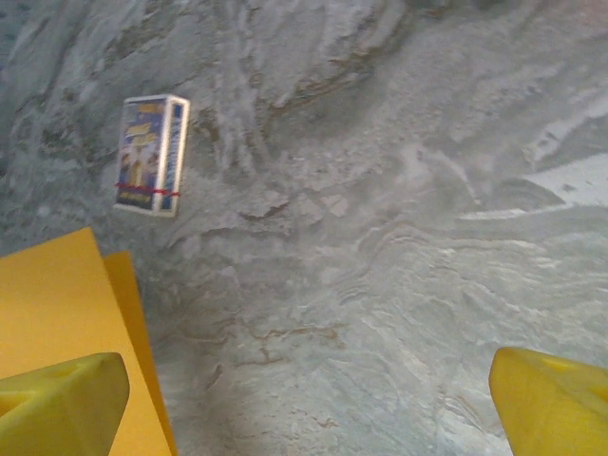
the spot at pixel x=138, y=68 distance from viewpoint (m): 0.32
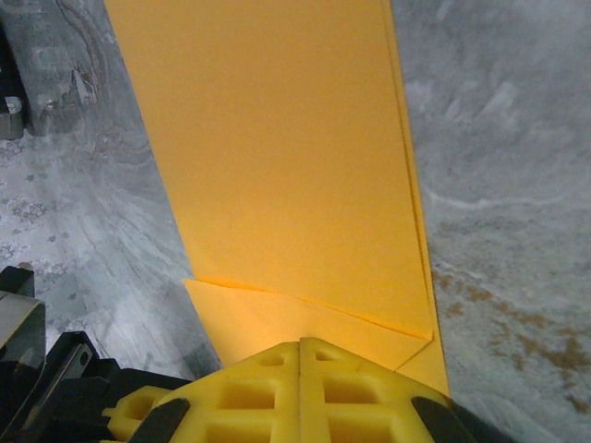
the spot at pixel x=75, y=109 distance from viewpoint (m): 0.23
